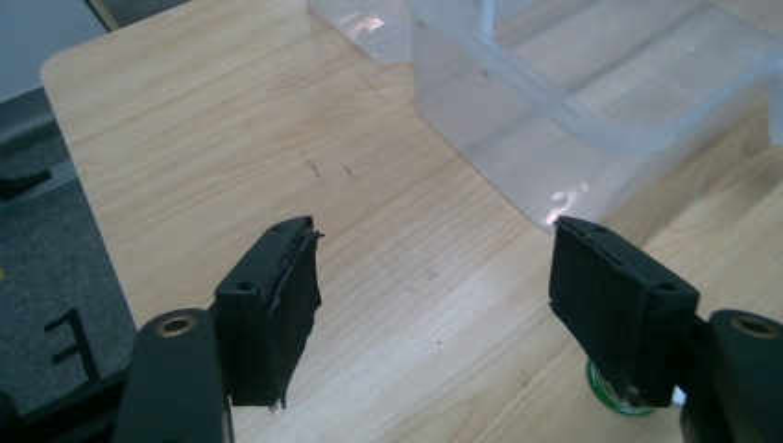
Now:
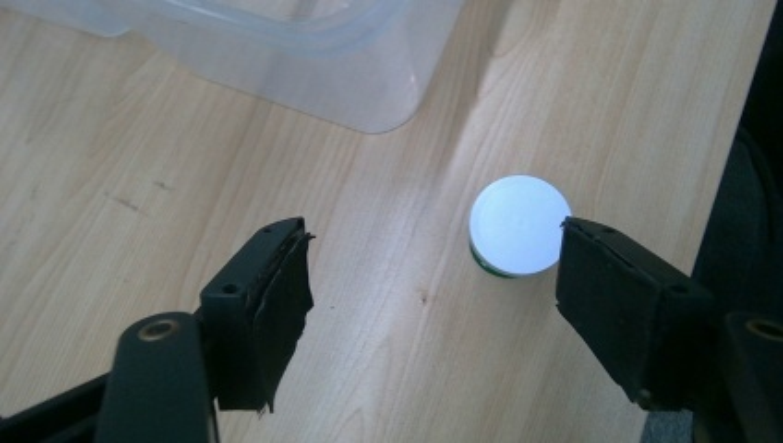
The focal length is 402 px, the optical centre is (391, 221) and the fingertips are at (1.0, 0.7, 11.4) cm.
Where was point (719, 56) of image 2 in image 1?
out of view
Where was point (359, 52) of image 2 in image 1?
[600, 150]
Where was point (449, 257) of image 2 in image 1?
[564, 361]
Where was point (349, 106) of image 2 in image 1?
[533, 196]
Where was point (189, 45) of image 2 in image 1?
[437, 88]
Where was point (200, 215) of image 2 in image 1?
[366, 207]
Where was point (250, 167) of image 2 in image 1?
[427, 196]
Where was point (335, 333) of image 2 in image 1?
[428, 365]
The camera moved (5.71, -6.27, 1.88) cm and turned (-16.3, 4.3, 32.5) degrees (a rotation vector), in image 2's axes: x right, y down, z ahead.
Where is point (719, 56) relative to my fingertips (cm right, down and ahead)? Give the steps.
In image 1: out of view, so can't triangulate
Depth by eye ≈ 20.9 cm
Right of the camera ≈ 17.2 cm
Down from the camera ≈ -8.7 cm
Offset = (right, down, depth) - fingertips = (17.2, -8.7, 20.9) - (1.0, 0.7, 11.4) = (16.2, -9.4, 9.5) cm
Between the fingers? no
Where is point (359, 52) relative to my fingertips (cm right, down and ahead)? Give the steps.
In image 1: (600, 150)
Lens distortion: small
Without the rotation = (600, 150) rotated by (16.3, -4.3, -32.5) degrees = (479, -76)
Parallax in y = -76 - 52 = -128 px
Pixels from centre = -76 - 221 = -297 px
Depth = (focal length · move down - pixels from centre · move ahead) / parallax = (402 · (-6.27) - (-297) · 1.88) / (-128) = (-2520.54 - (-558.36)) / (-128) = -1962.18 / (-128) = 15.3 cm
Right of the camera = (x - centre x) · depth / focal length = (359 - 391) · 15.3 / 402 = -1.2 cm
Down from the camera = (y - centre y) · depth / focal length = (52 - 221) · 15.3 / 402 = -6.4 cm
Offset = (right, down, depth) - fingertips = (-1.2, -6.4, 15.3) - (1.0, 0.7, 11.4) = (-2.2, -7.1, 3.9) cm
Between the fingers? no
